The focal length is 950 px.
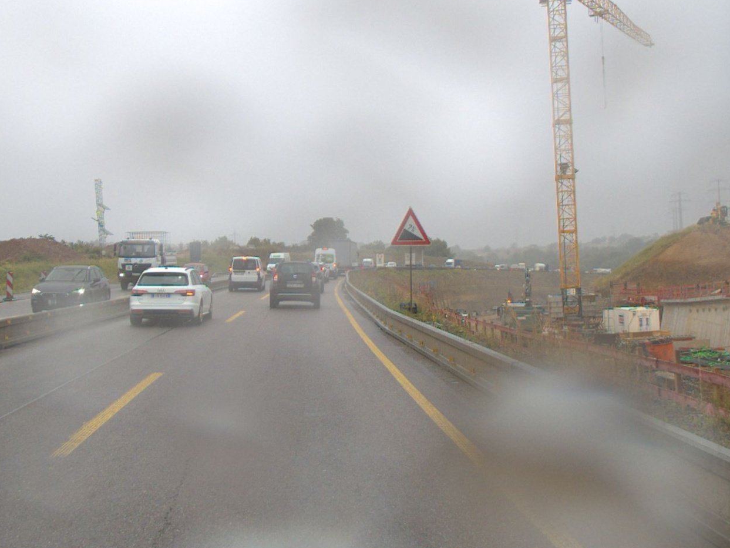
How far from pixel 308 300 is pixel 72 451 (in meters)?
25.9

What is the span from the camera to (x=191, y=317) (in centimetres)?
2268

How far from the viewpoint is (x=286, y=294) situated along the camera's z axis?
32.5 meters

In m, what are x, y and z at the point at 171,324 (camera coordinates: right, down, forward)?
(-4.62, 1.15, 22.36)

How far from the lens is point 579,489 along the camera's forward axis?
22.0 feet

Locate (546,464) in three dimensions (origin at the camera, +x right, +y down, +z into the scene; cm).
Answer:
(141, 142, 756)

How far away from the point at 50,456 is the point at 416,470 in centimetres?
289

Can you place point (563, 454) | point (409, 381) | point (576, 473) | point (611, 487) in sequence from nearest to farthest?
point (611, 487) < point (576, 473) < point (563, 454) < point (409, 381)

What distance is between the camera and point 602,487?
686 cm

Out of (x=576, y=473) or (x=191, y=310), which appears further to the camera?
(x=191, y=310)

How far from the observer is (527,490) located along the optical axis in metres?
6.63

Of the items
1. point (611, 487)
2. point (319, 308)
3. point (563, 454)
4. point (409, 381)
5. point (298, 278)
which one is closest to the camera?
point (611, 487)

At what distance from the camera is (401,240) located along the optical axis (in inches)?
1068

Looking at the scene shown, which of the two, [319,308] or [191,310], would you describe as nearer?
[191,310]

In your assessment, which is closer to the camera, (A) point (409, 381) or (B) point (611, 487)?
(B) point (611, 487)

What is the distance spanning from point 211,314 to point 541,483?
53.9 feet

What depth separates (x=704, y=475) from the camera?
19.0ft

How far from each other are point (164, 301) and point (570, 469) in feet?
53.5

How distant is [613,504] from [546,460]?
1.18 metres

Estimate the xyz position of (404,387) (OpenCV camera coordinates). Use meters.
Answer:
(0.50, 1.38, 12.14)

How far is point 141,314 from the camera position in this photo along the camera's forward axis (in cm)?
2225

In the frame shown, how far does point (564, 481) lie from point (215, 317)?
16.4 meters

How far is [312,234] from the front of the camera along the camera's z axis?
27.0 m
